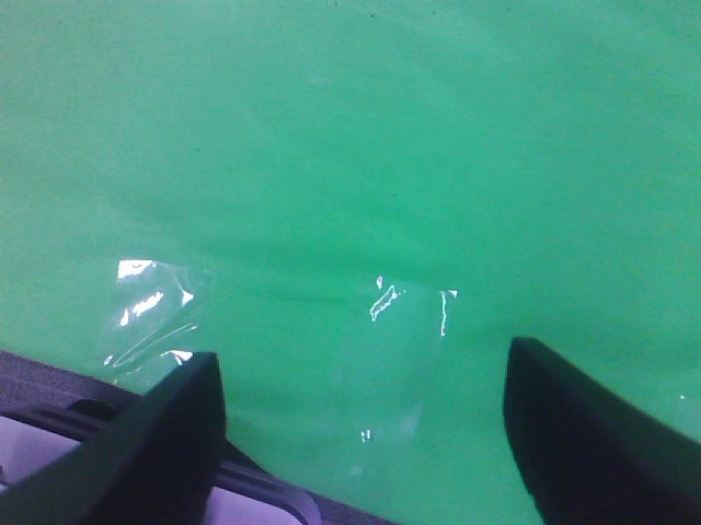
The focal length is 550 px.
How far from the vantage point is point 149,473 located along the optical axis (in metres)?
0.093

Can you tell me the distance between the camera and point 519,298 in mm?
333

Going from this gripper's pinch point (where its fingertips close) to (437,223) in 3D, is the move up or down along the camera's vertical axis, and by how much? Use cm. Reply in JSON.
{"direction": "up", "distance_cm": 4.3}

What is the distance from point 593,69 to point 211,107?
0.802 ft

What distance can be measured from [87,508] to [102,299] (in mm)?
286

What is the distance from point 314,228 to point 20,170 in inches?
7.37

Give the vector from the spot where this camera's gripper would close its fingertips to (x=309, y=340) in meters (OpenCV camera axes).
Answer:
(-0.025, 0.028, 0.212)

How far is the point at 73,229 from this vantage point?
34.1 cm

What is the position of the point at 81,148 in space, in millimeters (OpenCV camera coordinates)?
(-170, -60, 348)

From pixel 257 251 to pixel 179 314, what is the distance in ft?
0.201

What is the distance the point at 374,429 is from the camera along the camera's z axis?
32.4 centimetres

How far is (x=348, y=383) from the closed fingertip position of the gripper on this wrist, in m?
0.214

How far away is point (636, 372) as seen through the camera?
0.326m

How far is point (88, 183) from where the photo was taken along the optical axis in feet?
1.132

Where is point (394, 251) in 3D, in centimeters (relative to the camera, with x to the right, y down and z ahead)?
(2.7, 0.5, 33.9)

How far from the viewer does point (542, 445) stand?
0.336 feet

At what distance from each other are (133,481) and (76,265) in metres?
0.285

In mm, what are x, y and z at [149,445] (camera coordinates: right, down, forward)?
(-34, 34, 93)

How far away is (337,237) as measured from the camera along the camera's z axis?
1.117 feet

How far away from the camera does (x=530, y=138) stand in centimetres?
34.7

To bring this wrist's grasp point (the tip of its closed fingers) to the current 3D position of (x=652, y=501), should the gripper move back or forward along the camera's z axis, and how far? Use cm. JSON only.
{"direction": "back", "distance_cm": 5.0}
